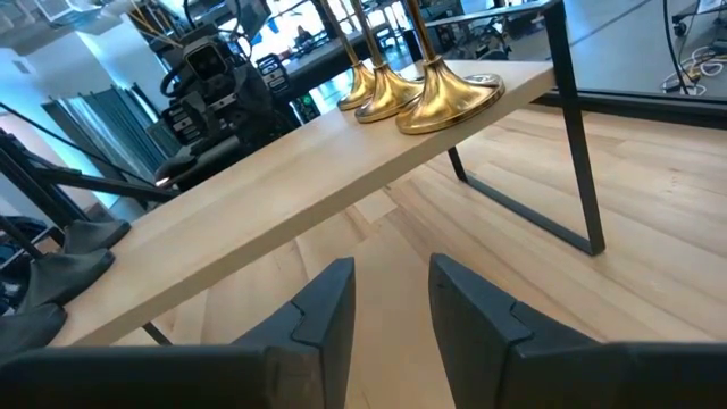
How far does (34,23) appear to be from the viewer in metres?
4.461

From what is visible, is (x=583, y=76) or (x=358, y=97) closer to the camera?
(x=358, y=97)

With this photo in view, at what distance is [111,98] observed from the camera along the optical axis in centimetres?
468.3

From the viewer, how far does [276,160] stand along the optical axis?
0.309m

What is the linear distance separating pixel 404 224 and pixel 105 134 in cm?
545.6

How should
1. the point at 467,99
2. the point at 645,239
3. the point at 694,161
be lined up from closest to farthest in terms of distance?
1. the point at 467,99
2. the point at 645,239
3. the point at 694,161

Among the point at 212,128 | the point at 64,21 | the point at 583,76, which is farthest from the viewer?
the point at 64,21

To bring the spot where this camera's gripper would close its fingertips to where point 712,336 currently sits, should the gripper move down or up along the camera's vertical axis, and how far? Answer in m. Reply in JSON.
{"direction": "down", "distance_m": 0.051}

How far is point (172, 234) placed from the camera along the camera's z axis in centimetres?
26.8

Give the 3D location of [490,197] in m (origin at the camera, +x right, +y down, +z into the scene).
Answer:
(0.133, -0.009, 0.382)

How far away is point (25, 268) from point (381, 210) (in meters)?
0.335

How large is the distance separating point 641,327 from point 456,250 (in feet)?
0.498

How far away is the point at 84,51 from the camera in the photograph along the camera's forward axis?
459.4 cm

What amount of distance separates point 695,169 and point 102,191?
80.0cm

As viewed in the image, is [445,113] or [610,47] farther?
[610,47]

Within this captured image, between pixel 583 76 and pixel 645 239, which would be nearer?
pixel 645 239

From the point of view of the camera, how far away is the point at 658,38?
98.85 inches

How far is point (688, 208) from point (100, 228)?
0.483 m

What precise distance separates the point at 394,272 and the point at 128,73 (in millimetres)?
5706

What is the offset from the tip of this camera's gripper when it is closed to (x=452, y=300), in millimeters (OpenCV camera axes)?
(10, 3, -24)

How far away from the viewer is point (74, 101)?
4.618 metres

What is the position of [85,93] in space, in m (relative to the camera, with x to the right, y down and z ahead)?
(-3.584, -1.459, 4.719)

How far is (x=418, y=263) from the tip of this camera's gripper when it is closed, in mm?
245

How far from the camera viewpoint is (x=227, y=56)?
520 millimetres

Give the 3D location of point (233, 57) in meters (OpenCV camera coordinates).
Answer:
(-0.186, -0.216, 0.530)

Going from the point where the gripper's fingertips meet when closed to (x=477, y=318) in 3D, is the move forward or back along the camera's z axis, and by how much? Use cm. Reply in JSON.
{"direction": "back", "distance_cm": 3.7}

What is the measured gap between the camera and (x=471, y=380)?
0.247ft
